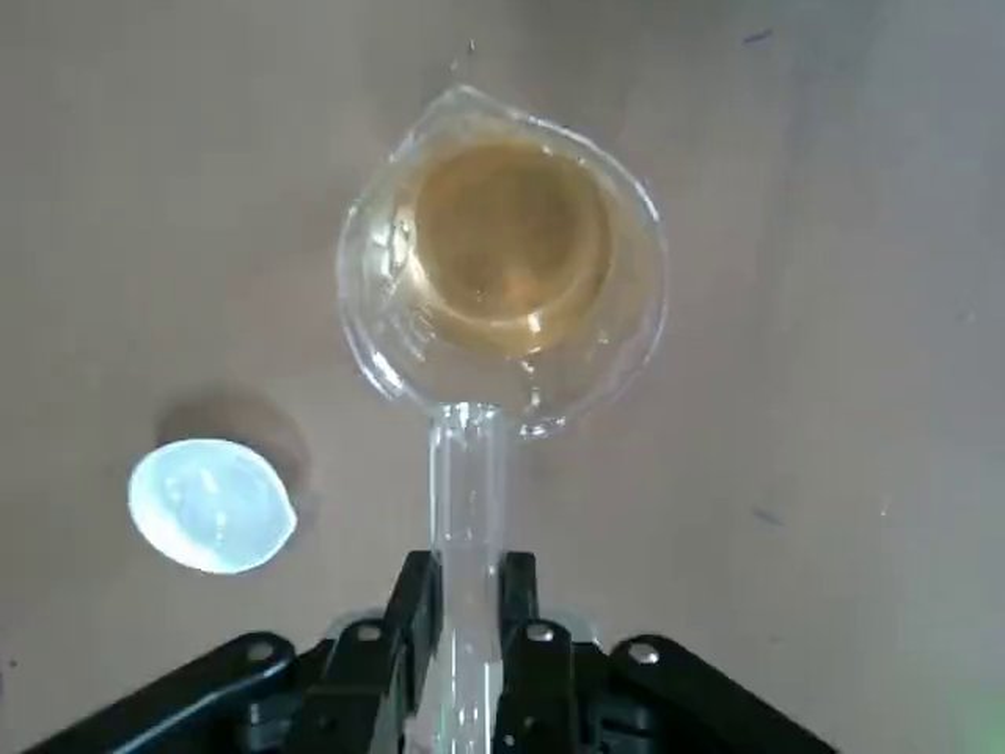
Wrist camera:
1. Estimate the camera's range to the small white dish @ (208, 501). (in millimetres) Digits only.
257
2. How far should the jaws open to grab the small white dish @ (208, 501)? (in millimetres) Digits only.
68
